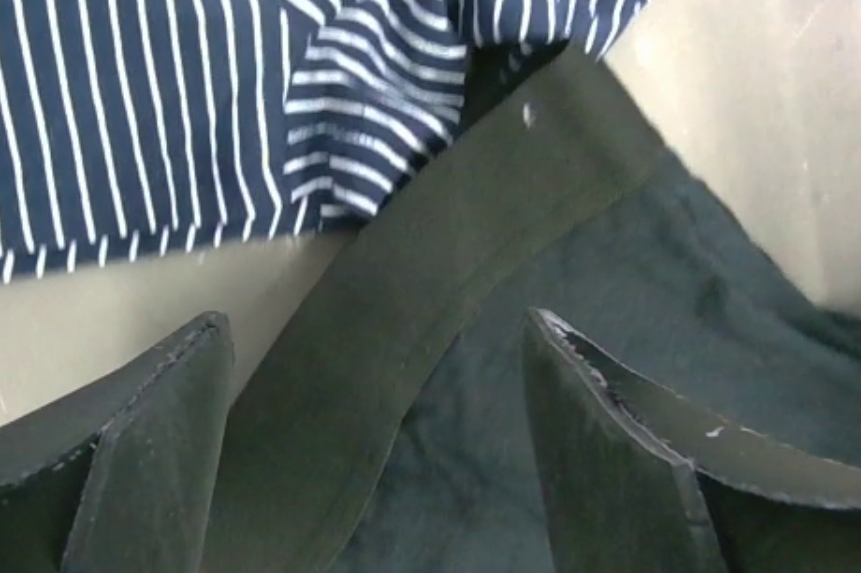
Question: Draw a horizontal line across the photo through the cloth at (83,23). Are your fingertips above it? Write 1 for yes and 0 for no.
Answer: 0

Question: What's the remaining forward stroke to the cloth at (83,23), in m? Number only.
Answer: 0.054

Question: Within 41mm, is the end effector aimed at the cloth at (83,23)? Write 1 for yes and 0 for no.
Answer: 0

